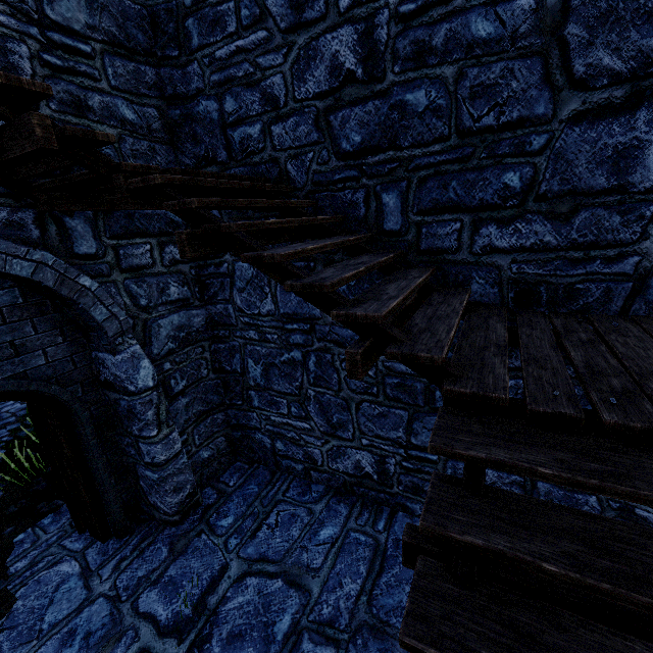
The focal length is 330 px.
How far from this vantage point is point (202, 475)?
557 cm

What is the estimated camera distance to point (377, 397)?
443 centimetres

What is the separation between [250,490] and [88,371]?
3086 millimetres

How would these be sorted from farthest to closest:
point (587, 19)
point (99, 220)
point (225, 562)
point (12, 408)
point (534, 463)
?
point (12, 408) > point (225, 562) > point (99, 220) > point (587, 19) > point (534, 463)

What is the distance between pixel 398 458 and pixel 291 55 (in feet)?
16.8

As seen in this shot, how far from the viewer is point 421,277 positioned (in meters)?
2.89

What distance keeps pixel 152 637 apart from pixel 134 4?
7.35m

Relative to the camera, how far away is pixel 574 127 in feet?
8.88

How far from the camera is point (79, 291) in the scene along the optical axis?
3.64m

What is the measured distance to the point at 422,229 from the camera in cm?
349

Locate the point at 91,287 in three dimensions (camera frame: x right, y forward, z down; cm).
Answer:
(-270, 375, -45)

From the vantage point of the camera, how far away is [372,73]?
3.25 meters

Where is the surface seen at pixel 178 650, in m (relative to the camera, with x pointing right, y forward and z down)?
(-1.58, 3.47, 3.44)

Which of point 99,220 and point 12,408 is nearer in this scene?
point 99,220

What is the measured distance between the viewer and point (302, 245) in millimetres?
2586

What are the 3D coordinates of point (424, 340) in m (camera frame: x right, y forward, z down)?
(0.62, 2.07, 0.09)

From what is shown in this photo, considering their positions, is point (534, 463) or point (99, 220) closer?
point (534, 463)

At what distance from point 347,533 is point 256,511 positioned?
1.46 meters

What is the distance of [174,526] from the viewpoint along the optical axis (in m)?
4.92

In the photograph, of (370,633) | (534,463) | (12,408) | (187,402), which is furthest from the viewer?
(12,408)

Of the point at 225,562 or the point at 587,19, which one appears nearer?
the point at 587,19

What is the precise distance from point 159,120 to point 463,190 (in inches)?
157

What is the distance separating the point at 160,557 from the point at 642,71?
7171 mm
